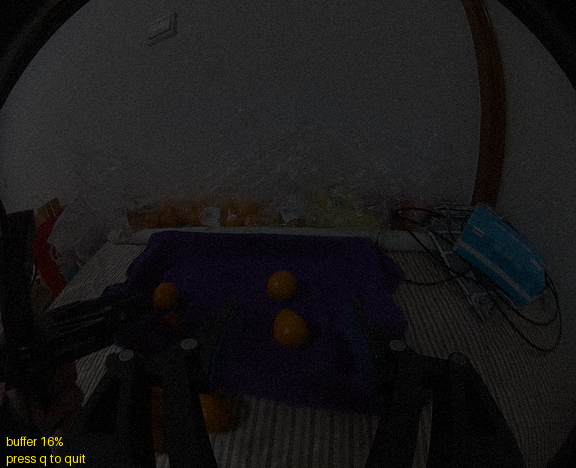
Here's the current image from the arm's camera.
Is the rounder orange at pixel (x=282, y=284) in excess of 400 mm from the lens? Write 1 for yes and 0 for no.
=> 0
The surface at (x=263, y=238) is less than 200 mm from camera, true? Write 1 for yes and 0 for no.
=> 0
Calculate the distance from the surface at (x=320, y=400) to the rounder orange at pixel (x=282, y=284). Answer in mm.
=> 130 mm
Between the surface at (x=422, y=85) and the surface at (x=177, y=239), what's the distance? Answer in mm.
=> 582 mm
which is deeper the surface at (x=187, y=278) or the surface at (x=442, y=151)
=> the surface at (x=442, y=151)
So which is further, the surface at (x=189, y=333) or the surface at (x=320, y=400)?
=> the surface at (x=189, y=333)
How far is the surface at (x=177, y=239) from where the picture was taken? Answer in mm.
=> 337 mm
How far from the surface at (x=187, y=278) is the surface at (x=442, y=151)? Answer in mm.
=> 509 mm
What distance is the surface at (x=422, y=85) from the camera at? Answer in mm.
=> 325 mm
